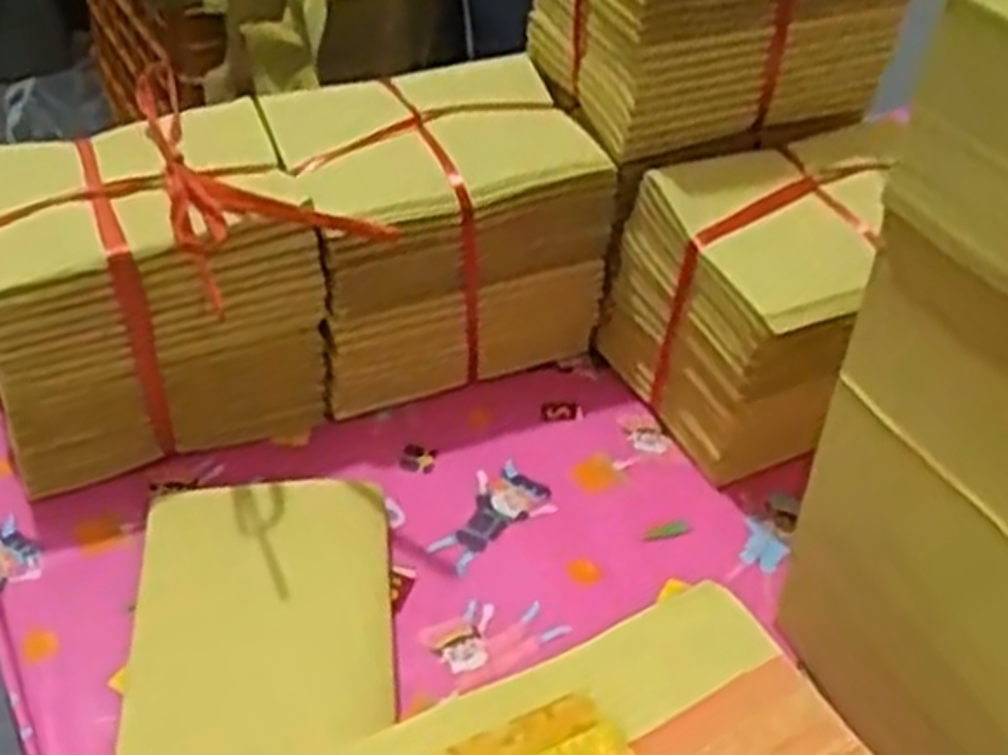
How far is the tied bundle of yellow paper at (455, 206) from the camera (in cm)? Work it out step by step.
Opposite edges: (323, 252), (616, 185)
Actual size ≈ 16.8 cm
Size in the image = sqrt((616 - 323)^2 + (252 - 185)^2) = 301 px
Focal length ≈ 1260 px
Depth = focal length * actual size / size in the image = 1260 * 16.8 / 301 = 70.3 cm
